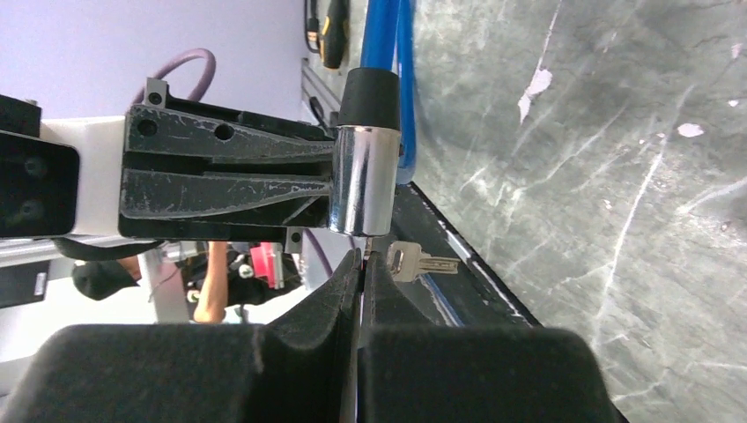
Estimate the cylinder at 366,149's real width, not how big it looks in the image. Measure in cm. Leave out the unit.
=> 2.2
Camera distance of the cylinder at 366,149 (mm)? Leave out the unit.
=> 134
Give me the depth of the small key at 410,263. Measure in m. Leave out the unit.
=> 0.153
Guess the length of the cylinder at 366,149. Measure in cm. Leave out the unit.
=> 3.8
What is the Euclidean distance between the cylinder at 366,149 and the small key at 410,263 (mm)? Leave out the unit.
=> 50
